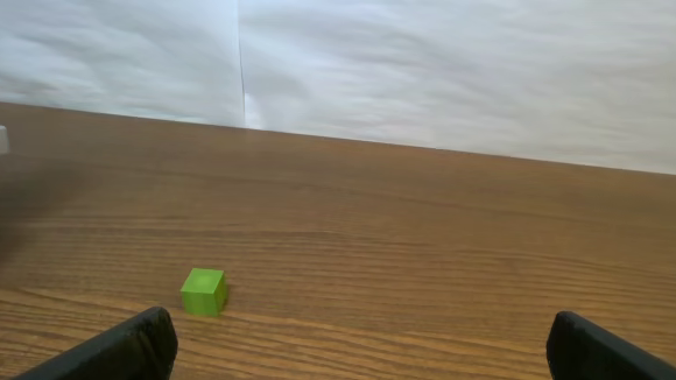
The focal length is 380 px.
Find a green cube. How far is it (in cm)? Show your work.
Pixel: (204, 287)
Edges: (203, 269), (203, 315)
Apparent span = 315 - 269 = 46 px
True span ≈ 3.7 cm
Distance from the camera = focal length * true span / apparent span = 380 * 3.7 / 46 = 30.6 cm
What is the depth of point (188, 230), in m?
0.399
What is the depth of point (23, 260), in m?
0.342
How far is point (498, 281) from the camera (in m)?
0.374
